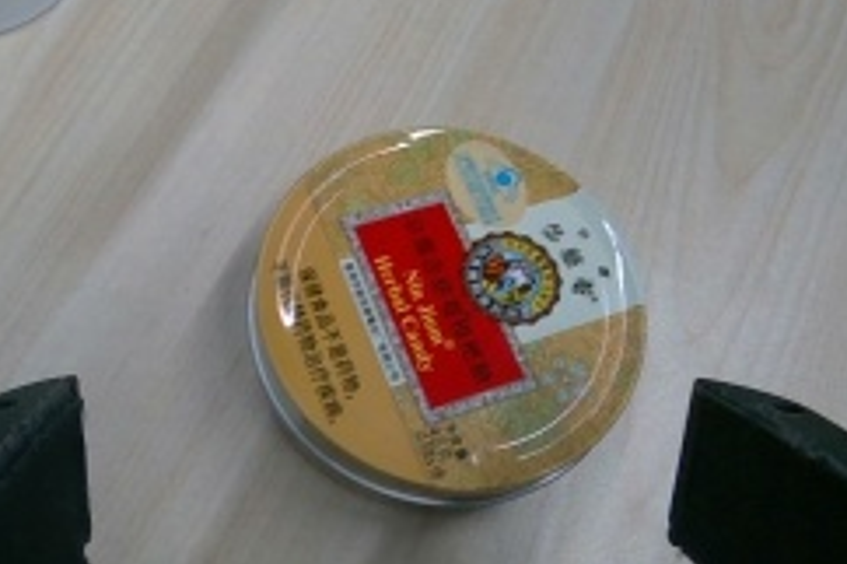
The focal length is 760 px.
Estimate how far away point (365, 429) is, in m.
0.124
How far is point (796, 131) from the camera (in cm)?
18.4
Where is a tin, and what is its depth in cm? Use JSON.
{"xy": [449, 313], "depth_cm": 13.2}
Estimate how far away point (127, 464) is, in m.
0.143
